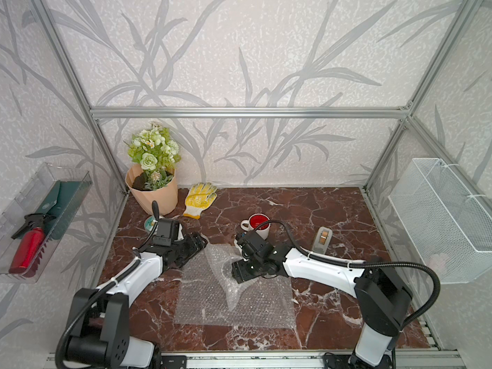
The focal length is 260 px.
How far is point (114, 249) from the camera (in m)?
1.021
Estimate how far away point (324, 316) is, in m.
0.856
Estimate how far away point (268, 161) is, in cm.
117.3
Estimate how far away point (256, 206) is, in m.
1.159
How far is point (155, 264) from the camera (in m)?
0.599
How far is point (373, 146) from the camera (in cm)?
110.1
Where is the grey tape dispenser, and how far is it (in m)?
(323, 237), 0.995 m
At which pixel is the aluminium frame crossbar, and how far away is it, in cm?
(97, 113), 95.1 cm
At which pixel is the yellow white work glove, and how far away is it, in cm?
(200, 196), 118.6 cm
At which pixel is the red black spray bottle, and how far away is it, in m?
(30, 238), 0.617 m
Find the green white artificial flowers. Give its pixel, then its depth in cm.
(154, 148), 96.1 cm
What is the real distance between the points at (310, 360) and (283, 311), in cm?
15.9
